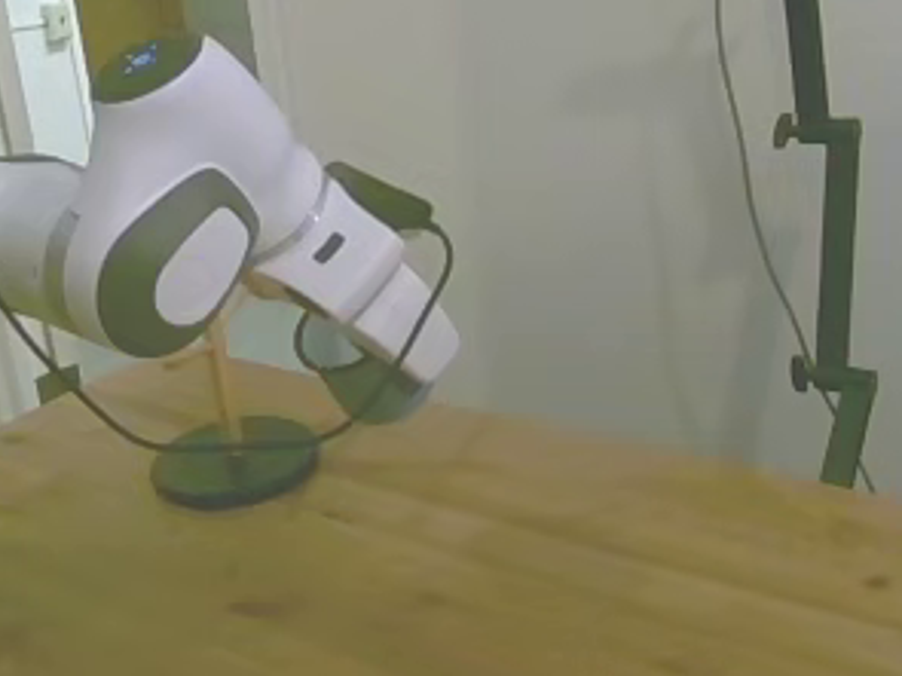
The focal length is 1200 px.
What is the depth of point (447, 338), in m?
0.75
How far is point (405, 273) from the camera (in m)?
0.73
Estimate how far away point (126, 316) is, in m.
0.65
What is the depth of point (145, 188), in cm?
65.3
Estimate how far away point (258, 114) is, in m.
0.69
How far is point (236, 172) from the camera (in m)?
0.69
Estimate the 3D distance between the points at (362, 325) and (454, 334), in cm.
6.7
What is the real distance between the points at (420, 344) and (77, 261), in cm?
21.8
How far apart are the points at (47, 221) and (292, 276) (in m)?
0.15
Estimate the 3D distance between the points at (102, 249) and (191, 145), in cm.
7.5
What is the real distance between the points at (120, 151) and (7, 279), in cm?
11.9
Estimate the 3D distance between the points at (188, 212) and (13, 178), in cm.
13.2
